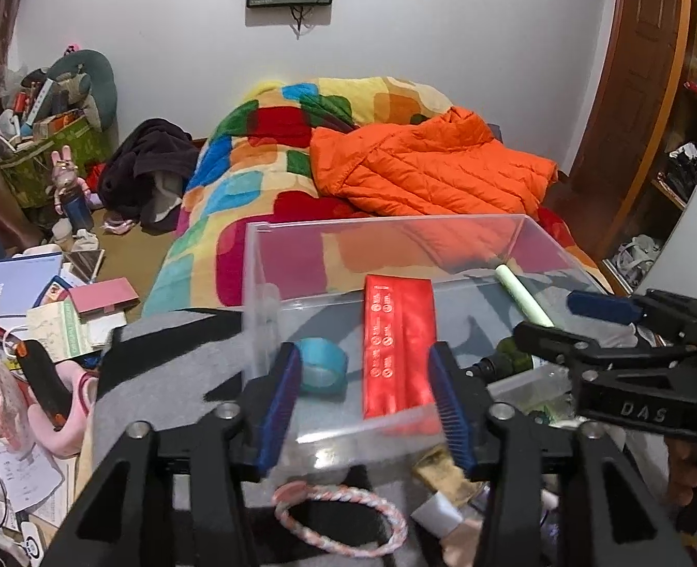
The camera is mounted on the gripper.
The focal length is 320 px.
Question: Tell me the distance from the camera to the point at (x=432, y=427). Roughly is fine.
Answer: 15 cm

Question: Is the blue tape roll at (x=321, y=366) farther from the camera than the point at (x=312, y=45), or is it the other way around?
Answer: The point at (x=312, y=45)

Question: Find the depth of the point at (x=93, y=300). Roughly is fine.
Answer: 49 cm

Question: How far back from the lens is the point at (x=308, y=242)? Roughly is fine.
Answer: 24 cm

